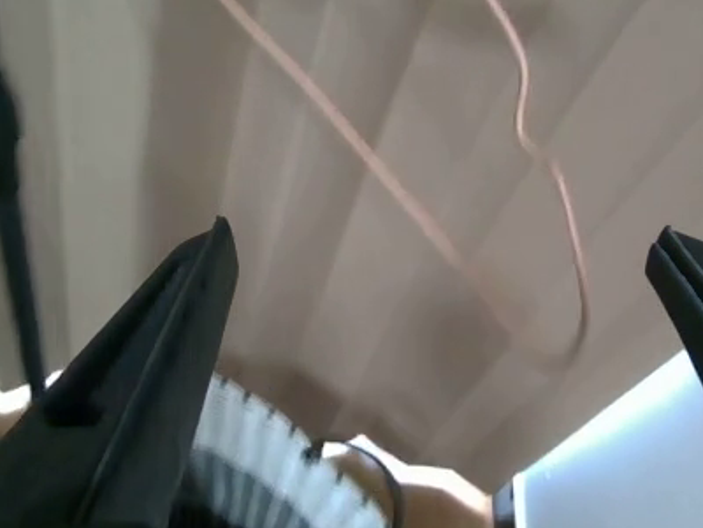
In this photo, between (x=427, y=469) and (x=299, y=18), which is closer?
(x=299, y=18)

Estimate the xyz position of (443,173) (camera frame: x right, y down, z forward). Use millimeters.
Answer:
(104, -99, 614)

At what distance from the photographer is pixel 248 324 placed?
867mm

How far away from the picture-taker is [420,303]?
786 millimetres

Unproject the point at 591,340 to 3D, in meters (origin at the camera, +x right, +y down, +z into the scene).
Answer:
(0.359, 0.114, 0.804)

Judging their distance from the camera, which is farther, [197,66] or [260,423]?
[260,423]

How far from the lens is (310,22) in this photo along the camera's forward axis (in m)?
0.51

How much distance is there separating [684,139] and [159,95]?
1.741ft

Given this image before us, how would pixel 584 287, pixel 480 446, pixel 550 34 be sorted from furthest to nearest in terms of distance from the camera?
pixel 480 446 → pixel 584 287 → pixel 550 34

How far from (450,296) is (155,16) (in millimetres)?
475

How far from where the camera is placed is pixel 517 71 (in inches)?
20.27

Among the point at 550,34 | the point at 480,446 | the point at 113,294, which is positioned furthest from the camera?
the point at 480,446

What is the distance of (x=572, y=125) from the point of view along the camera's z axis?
0.55 meters

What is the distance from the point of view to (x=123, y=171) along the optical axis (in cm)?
67.9

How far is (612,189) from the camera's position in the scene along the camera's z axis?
597mm

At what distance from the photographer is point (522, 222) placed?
25.60 inches

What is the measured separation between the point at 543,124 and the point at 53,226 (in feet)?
2.15

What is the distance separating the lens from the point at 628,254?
66.6 centimetres

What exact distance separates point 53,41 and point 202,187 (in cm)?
20.9

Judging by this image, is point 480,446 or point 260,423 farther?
point 480,446

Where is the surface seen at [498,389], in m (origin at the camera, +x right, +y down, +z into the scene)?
(0.252, 0.212, 0.932)

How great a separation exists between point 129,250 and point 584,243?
58.4cm

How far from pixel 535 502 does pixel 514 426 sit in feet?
0.60
